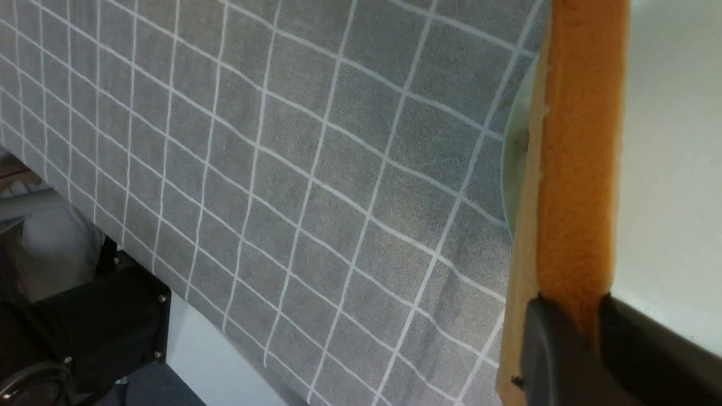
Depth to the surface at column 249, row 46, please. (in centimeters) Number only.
32.9

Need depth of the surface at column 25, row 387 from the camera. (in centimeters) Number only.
38.6

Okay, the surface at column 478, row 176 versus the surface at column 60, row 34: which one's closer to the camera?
surface at column 478, row 176

